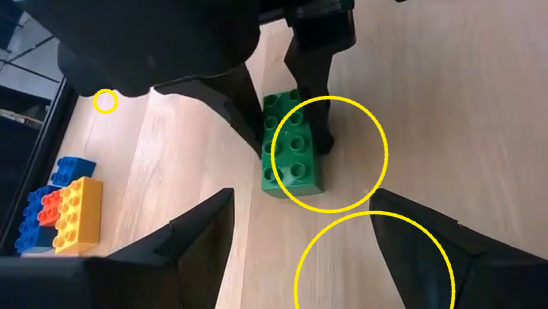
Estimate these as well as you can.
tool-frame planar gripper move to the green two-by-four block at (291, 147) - 0.2 cm to the left, then 0.6 cm up.
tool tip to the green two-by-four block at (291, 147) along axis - 5.5 cm.
